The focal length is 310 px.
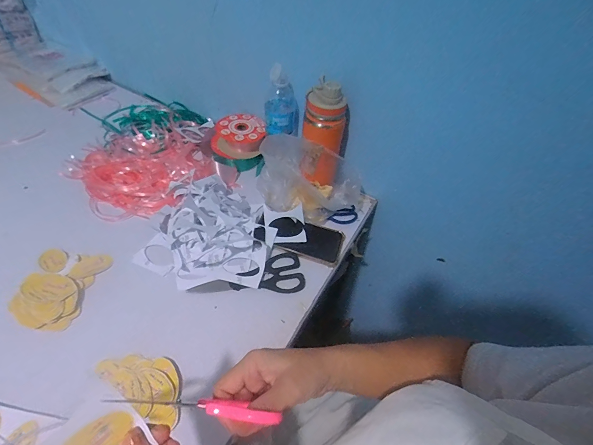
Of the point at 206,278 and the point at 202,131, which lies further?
the point at 202,131

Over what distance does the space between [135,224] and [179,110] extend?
15.90 inches

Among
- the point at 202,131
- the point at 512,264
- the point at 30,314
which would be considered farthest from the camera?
the point at 202,131

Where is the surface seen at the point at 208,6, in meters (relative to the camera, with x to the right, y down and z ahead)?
(-0.177, -0.436, 0.628)

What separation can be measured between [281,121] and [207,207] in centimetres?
23.2

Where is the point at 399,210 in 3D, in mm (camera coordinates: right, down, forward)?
(223, -26, 670)

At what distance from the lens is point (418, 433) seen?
0.856 ft

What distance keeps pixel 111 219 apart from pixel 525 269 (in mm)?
798

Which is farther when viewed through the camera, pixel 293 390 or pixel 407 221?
pixel 407 221

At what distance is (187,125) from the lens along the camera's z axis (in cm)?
78.7

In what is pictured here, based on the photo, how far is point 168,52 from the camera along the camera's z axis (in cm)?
77.5

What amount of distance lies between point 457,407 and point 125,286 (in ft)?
1.626

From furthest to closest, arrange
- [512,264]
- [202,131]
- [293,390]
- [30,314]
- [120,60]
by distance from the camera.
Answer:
[120,60]
[202,131]
[512,264]
[30,314]
[293,390]

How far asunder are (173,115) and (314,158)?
0.450 metres

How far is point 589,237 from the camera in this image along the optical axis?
440mm

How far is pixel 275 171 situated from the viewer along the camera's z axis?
607 millimetres

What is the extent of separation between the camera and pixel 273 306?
0.509 m

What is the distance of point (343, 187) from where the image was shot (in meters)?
0.634

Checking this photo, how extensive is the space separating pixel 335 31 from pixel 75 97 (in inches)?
29.92

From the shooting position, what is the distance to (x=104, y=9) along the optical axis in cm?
81.2

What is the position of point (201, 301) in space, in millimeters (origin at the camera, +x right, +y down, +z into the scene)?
(-155, 129, 510)

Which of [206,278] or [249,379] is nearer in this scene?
[249,379]

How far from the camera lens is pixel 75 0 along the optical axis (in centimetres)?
84.5
